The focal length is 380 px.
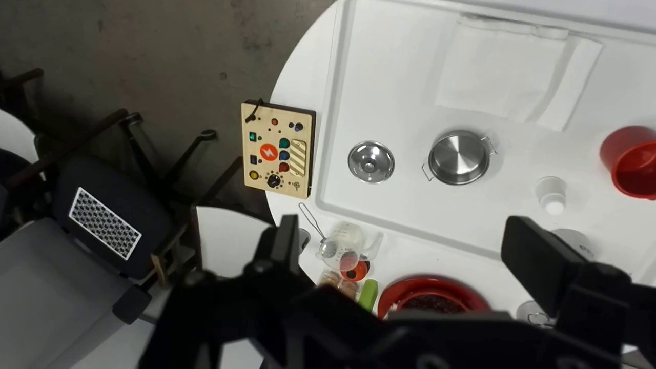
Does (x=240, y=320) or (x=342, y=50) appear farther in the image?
(x=342, y=50)

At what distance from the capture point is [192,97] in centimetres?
172.1

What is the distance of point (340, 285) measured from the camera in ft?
3.021

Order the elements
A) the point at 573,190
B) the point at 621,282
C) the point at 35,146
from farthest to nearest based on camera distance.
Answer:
1. the point at 35,146
2. the point at 573,190
3. the point at 621,282

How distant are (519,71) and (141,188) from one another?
4.426ft

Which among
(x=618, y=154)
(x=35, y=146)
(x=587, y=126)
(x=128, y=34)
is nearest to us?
(x=618, y=154)

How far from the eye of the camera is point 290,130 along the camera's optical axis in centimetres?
74.9

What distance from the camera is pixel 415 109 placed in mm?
673

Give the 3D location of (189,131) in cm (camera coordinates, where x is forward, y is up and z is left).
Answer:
(182.0, 25.7, 66.8)

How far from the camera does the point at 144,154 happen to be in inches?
71.58

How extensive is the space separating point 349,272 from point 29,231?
57.85 inches

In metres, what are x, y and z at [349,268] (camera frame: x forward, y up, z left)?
(0.830, -0.184, -0.048)

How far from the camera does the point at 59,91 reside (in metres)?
1.944

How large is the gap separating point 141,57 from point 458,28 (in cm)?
156.0

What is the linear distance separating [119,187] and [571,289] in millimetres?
1569

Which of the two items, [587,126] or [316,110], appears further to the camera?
[316,110]

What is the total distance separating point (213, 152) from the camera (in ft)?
6.054

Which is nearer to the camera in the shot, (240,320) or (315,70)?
(240,320)

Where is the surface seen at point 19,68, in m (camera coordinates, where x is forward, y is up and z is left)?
(1.954, 0.603, 1.602)

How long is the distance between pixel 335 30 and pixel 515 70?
0.297 metres

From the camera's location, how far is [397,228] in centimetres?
80.5

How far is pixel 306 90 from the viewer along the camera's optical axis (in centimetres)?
73.0

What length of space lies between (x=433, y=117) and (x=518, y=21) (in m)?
0.191
